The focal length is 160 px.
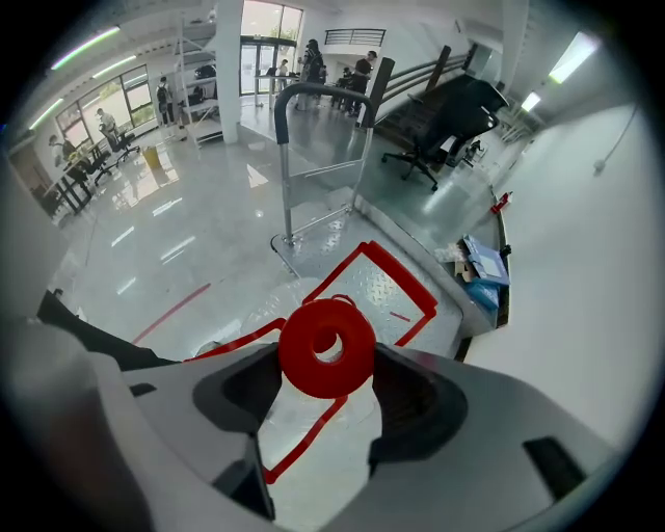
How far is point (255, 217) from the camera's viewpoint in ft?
3.46

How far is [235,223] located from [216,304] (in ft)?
1.92

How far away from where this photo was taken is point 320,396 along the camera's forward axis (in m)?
0.07

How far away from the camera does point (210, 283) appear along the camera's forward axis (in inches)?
30.43

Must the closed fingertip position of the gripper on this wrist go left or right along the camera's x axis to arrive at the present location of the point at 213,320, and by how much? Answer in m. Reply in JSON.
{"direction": "left", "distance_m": 0.607}

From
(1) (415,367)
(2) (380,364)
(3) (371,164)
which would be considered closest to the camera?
(1) (415,367)

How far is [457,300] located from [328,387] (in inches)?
43.74

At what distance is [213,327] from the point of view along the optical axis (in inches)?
26.33

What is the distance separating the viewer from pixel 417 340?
2.237ft

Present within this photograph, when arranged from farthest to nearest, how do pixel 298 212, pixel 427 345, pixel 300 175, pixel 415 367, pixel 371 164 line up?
1. pixel 371 164
2. pixel 298 212
3. pixel 427 345
4. pixel 300 175
5. pixel 415 367

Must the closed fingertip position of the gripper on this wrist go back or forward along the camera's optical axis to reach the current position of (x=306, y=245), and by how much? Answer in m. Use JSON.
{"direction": "forward", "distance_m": 0.704}

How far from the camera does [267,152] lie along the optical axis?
5.074 ft

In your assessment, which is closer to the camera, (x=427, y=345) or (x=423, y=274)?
(x=427, y=345)

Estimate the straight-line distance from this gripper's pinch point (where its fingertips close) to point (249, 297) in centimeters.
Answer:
81.2

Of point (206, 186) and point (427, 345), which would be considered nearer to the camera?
point (427, 345)

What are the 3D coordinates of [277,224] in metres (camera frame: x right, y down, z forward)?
(-0.377, -0.308, 1.058)

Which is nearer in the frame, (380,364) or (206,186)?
(380,364)

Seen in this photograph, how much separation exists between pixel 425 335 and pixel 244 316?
0.94 metres

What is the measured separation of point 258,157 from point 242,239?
1273mm

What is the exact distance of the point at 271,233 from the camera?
1.01 meters

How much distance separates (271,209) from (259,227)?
7.88 inches

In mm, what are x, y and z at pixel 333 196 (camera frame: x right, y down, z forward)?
(14, -566, 1175)

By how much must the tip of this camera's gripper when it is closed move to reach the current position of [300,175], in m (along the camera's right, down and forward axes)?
(-0.106, -0.401, 0.423)

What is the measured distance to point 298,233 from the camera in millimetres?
821

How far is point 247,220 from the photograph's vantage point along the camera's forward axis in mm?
1031

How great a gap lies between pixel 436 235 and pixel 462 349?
0.85 meters

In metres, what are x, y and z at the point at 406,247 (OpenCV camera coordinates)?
(0.479, -0.130, 0.933)
